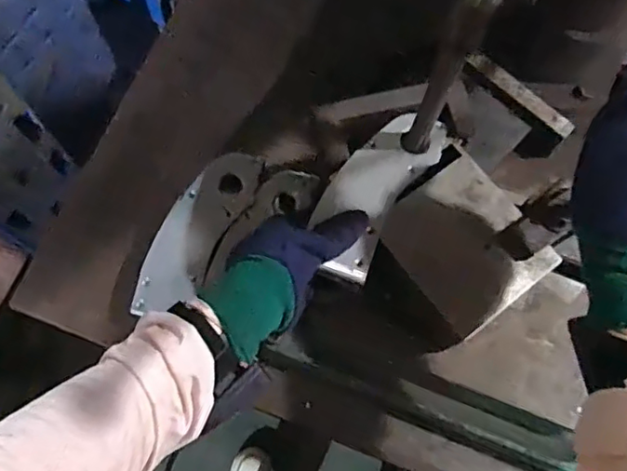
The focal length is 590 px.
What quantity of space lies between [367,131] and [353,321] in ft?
0.597

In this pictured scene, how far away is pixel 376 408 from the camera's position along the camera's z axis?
0.593m

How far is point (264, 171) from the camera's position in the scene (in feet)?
1.904

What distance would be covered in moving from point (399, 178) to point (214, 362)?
0.226 meters

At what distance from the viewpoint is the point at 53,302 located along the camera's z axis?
61.5 centimetres

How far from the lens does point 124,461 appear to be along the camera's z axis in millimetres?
376

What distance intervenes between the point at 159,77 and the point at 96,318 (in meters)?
0.285

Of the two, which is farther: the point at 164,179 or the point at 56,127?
the point at 56,127

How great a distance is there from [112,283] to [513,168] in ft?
1.457

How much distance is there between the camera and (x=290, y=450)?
1250mm

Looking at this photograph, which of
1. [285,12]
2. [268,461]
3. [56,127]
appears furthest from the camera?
[268,461]

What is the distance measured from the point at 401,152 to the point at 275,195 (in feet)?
0.439

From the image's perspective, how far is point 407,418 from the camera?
1.926 feet

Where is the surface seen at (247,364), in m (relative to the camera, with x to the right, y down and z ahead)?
(-0.052, 0.102, 0.462)

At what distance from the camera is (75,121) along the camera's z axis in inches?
41.18

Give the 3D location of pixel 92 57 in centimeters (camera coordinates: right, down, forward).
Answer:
(-38.1, -30.7, 101.1)

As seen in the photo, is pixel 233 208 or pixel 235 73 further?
pixel 235 73

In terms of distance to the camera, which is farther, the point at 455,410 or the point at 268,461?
the point at 268,461

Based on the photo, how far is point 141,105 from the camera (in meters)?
0.677

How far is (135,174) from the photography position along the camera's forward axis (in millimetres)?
665

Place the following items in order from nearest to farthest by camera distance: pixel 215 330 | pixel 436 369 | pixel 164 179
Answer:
pixel 215 330, pixel 436 369, pixel 164 179

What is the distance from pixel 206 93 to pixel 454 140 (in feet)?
1.029

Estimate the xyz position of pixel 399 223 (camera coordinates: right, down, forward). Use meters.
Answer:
(0.074, -0.010, 0.505)
